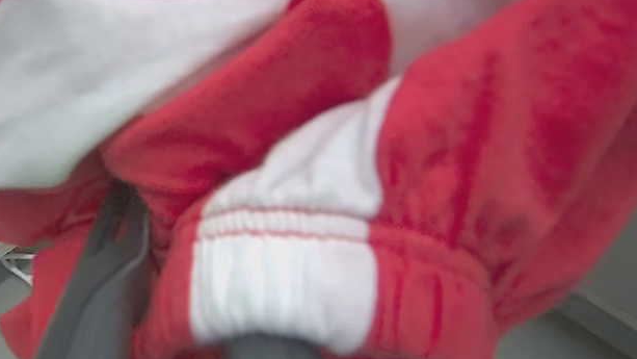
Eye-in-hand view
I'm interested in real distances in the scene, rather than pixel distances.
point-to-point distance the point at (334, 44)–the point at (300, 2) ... 0.8 centimeters
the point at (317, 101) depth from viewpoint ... 7.6 centimeters
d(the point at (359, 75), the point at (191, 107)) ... 2.4 centimeters
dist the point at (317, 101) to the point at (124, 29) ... 3.1 centimeters
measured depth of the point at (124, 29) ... 7.2 centimeters
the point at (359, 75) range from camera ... 7.6 centimeters
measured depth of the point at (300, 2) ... 7.2 centimeters
